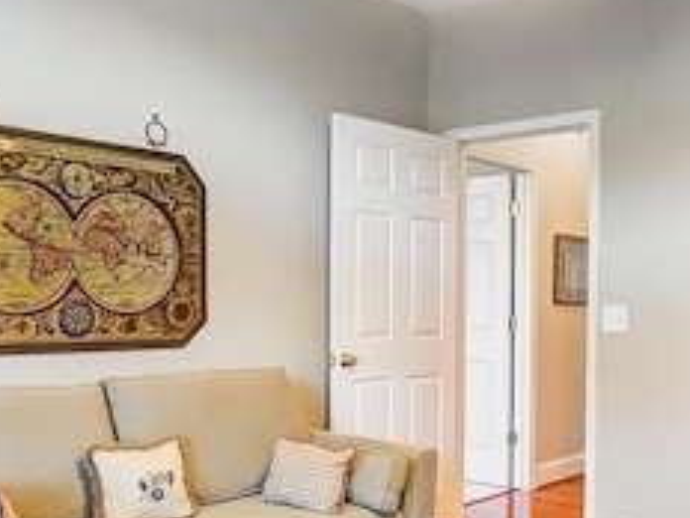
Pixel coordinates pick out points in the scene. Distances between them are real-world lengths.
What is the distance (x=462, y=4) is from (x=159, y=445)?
2.78 metres

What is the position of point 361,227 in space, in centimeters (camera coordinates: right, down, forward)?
(10, -13, 420)

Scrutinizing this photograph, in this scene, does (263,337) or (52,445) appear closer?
(52,445)

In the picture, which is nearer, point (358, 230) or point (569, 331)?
point (358, 230)

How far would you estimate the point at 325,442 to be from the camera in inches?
133

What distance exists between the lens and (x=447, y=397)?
4.50m

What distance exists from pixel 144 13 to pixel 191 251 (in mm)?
913

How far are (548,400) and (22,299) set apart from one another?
356 cm

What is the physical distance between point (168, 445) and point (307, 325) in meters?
1.16

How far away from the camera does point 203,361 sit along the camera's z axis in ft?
12.3

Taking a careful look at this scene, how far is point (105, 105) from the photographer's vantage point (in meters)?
3.53

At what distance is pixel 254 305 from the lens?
3930 millimetres

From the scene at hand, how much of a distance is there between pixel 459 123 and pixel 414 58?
0.42 metres

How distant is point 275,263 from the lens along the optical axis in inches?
158

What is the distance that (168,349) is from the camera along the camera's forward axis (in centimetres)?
365

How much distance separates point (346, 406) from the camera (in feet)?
13.3

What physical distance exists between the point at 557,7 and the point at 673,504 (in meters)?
2.39

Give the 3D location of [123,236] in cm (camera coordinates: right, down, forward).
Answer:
(-79, -7, 350)

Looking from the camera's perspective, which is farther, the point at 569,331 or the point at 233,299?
the point at 569,331

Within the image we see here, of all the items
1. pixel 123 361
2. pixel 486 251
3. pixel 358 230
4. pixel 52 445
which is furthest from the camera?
pixel 486 251

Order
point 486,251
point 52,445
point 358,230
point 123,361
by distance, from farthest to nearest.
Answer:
point 486,251, point 358,230, point 123,361, point 52,445

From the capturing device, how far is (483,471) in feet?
18.5

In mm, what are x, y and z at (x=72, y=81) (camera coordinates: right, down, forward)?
(-933, -610, 3449)
